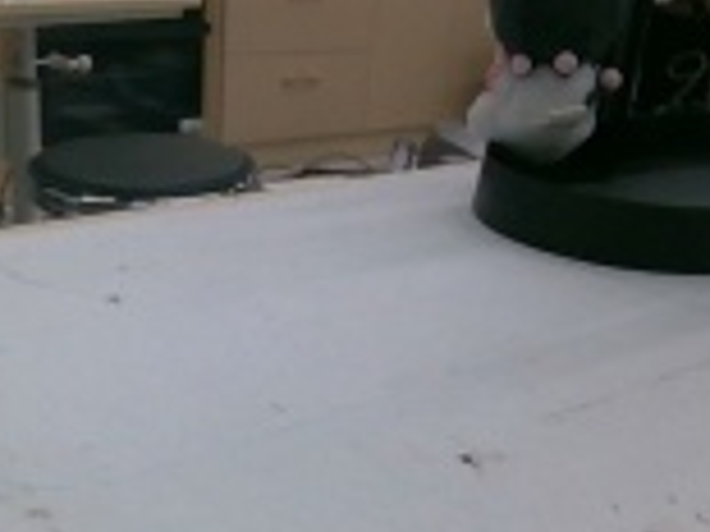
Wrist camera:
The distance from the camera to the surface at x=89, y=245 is 16.5 inches.
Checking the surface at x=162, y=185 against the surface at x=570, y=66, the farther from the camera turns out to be the surface at x=162, y=185.
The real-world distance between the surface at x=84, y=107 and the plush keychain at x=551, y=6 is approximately 95.4 inches.
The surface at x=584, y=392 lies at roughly 12.7 inches from the camera.
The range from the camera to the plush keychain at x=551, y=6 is 19.1 inches.
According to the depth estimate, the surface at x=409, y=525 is 9.5 inches from the camera.
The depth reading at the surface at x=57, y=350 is 12.5 inches.
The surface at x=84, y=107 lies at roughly 107.6 inches from the camera.
